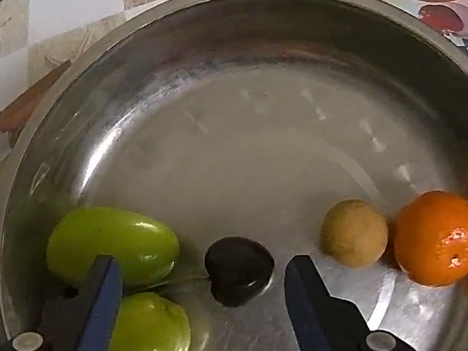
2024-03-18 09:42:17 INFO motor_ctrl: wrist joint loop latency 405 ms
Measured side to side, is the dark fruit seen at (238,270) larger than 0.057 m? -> No.
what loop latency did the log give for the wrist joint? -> 405 ms
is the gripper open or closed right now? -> the gripper is open.
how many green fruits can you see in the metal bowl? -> two green ones
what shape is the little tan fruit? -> it's round, like a small ball.
